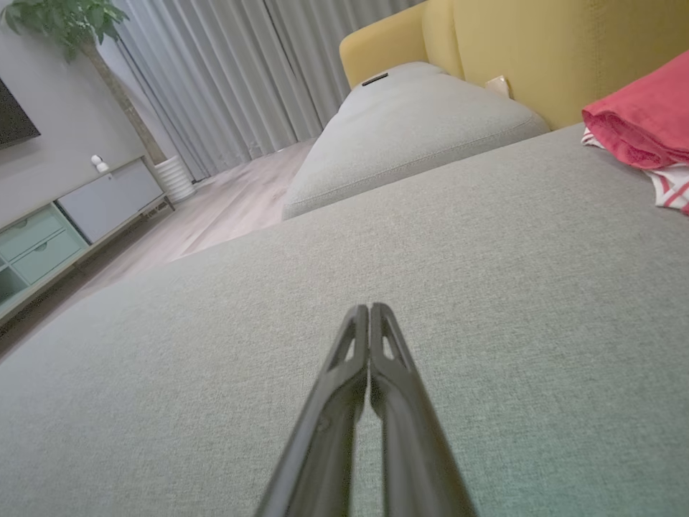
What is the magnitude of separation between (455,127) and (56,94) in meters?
3.406

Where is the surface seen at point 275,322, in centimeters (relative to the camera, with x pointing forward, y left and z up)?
(27.2, 5.3, -5.0)

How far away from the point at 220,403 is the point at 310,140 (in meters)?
3.761

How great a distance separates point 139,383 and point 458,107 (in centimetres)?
78.2

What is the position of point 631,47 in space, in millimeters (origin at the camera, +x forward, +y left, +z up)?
(486, -408, 302)

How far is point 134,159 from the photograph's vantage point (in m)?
2.906

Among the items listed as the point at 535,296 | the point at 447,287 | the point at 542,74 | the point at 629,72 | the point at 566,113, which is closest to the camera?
the point at 535,296

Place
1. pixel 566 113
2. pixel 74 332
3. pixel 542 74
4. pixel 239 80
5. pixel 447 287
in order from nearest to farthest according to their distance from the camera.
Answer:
pixel 447 287
pixel 74 332
pixel 566 113
pixel 542 74
pixel 239 80

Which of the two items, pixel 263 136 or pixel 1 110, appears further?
pixel 263 136

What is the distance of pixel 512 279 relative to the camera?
0.701 ft

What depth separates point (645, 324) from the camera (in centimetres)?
15.9

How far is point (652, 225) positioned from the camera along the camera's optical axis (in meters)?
0.207

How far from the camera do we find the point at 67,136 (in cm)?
282.0

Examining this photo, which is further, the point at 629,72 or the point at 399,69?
the point at 399,69

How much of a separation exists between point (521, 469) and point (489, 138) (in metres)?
0.611

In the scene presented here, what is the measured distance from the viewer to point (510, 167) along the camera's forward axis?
1.163 feet

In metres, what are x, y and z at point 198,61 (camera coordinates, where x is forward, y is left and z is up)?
(3.675, 1.437, 1.939)

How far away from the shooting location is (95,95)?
320.0 cm

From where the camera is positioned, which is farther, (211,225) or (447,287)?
(211,225)

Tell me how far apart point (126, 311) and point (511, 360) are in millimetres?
422

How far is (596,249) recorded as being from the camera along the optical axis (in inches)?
8.19

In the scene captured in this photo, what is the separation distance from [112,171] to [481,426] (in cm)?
312.3

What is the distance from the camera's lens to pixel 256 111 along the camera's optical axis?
12.622 feet
